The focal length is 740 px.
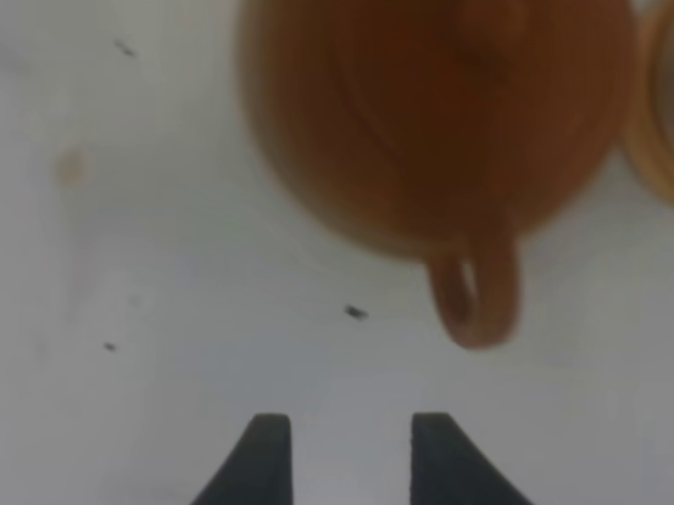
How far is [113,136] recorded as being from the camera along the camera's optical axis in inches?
8.38

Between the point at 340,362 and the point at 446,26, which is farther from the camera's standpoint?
the point at 340,362

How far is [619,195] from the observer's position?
0.715ft

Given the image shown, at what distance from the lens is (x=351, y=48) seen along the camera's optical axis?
153mm

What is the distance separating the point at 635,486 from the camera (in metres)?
0.227

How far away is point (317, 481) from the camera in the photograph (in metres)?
0.226

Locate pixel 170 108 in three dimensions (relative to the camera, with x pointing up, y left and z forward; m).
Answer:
(0.041, 0.048, 0.213)

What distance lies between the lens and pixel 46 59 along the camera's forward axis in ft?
0.684

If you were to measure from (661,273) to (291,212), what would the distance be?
0.110 metres

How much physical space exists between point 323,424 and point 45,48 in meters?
0.135

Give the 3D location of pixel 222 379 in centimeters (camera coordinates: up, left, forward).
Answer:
(-3.8, 3.4, 22.2)

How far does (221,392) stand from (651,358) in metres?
0.128

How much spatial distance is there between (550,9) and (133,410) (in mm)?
160

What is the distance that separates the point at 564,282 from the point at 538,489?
63 millimetres

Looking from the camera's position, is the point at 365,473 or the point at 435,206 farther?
the point at 365,473

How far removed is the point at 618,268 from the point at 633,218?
0.015 metres

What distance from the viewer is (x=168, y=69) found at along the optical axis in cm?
21.1

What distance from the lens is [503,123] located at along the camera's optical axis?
0.494 ft

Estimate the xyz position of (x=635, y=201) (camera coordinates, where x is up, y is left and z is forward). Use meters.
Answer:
(0.015, -0.087, 0.218)

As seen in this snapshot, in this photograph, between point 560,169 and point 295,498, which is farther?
point 295,498

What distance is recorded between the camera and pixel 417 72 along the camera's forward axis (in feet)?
0.490
